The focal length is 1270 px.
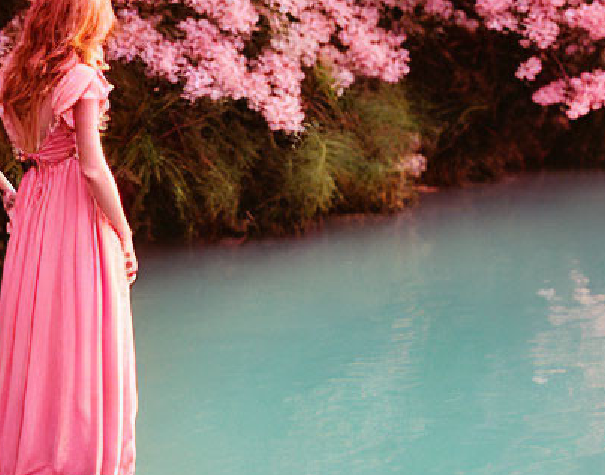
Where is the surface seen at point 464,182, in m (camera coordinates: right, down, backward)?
(1.35, -0.47, -10.85)

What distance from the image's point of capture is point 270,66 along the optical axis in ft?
25.2

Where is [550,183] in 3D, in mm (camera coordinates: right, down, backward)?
(2050, -451, -10863)

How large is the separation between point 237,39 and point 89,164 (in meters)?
3.87

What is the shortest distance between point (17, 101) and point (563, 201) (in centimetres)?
666

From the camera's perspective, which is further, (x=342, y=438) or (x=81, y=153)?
(x=342, y=438)

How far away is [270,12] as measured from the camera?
309 inches

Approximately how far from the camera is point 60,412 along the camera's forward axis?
397 centimetres

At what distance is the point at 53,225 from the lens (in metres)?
3.96

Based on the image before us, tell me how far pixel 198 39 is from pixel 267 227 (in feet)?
5.34

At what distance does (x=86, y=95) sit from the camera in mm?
3815

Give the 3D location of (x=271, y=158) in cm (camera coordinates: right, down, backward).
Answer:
(-20, -52, -838)

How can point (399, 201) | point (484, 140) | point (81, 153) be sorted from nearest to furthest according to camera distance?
point (81, 153), point (399, 201), point (484, 140)

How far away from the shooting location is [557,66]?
34.3 ft

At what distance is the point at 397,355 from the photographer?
5.71 meters

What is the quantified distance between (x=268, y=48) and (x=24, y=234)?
4.12 m

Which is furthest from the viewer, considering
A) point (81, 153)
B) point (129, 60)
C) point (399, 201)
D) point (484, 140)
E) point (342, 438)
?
point (484, 140)

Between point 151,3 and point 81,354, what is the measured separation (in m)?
4.03

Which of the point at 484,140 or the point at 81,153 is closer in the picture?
the point at 81,153

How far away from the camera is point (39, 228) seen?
156 inches

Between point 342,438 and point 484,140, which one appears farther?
point 484,140

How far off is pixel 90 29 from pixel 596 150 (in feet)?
28.1

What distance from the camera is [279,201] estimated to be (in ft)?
28.0
